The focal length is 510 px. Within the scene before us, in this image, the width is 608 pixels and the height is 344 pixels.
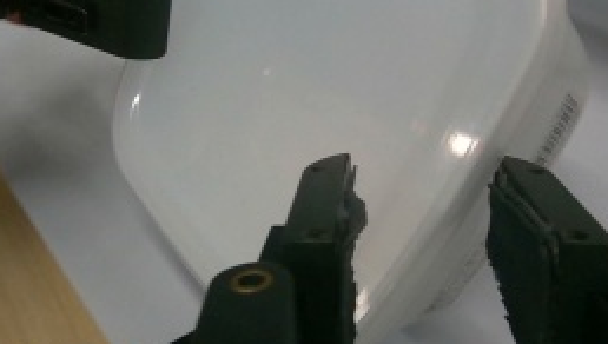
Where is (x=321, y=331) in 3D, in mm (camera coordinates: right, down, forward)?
(3, 22, 72)

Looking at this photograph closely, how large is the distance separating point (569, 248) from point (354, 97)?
0.068 m

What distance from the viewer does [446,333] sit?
161 millimetres

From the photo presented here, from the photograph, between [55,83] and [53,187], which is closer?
[53,187]

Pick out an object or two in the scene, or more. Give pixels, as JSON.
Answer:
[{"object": "container", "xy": [352, 38]}]

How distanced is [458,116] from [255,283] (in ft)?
0.169

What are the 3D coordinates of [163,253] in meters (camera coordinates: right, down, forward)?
(-0.056, 0.033, 0.219)

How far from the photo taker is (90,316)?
0.734 ft

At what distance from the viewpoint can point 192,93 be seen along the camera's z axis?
171 millimetres

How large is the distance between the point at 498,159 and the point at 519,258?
2.2cm

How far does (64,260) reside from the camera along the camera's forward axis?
0.779 feet

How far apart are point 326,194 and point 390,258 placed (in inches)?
0.98

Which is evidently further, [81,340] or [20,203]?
[20,203]

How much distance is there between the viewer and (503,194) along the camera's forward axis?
8.4cm

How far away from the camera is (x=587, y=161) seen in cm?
16.9

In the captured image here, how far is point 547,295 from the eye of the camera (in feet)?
0.220

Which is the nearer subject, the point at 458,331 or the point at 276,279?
the point at 276,279

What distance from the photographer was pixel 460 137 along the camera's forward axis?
0.309ft
